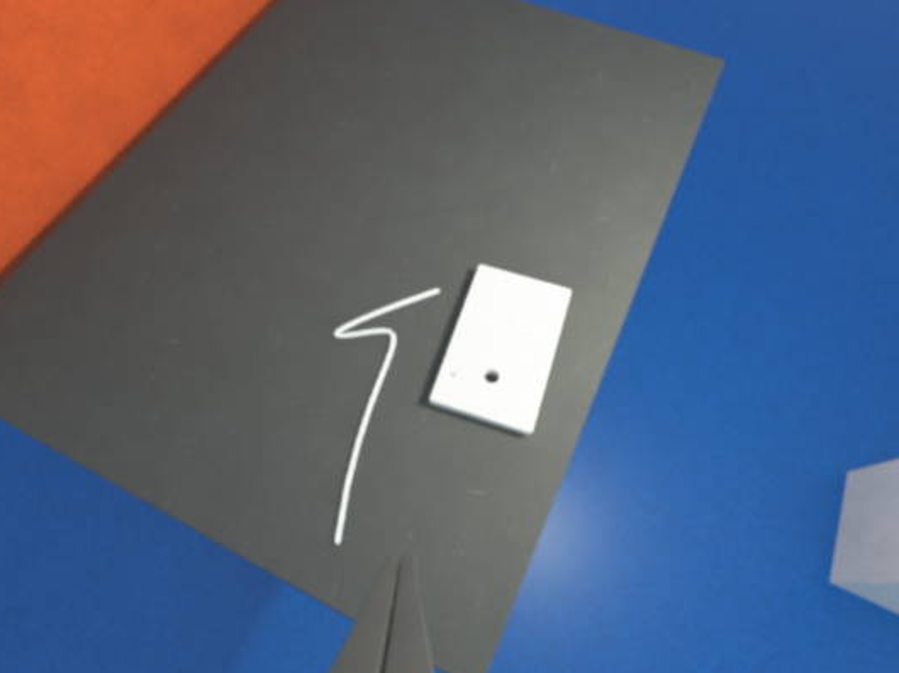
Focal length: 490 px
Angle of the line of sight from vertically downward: 27°
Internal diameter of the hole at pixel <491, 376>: 1.9 cm
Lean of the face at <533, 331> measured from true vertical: 90°
